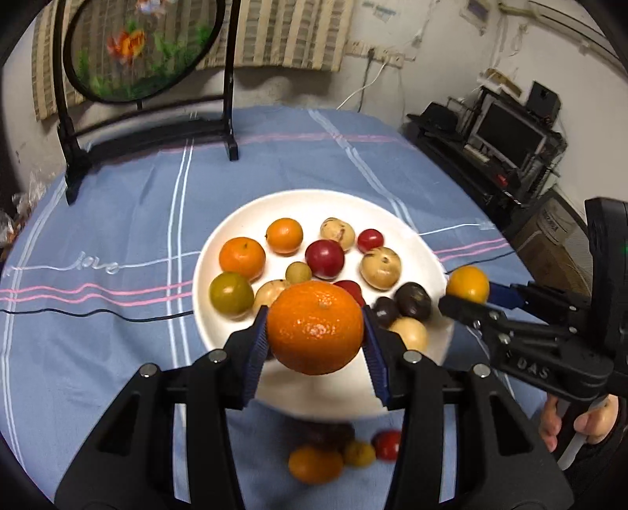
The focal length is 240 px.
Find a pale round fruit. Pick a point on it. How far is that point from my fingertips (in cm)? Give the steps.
Where the fingertips would meet: pixel (313, 311), depth ≈ 13.1 cm
Pale round fruit: pixel (334, 229), depth ≈ 25.5 cm
Forward = object depth − fingertip depth = 25.5 − 13.1 = 12.4 cm
Right of the fingertips ≈ 2.2 cm
Down from the fingertips ≈ -5.6 cm
Total distance = √(forward² + right² + down²) = √(12.4² + 2.2² + (-5.6)²) = 13.8 cm
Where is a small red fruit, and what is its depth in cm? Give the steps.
Pixel: (371, 238)
Opposite edges: (356, 244), (382, 234)
Span in pixels = √((382 − 356)² + (244 − 234)²) = 28 px
Actual span ≈ 3.1 cm
Distance = focal length × actual span / span in pixels = 240 × 3.1 / 28 = 26.6 cm
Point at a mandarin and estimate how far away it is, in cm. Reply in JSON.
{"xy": [314, 325], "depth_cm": 9.4}
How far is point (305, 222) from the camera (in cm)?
28.7
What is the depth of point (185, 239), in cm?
25.4
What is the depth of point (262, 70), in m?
0.817
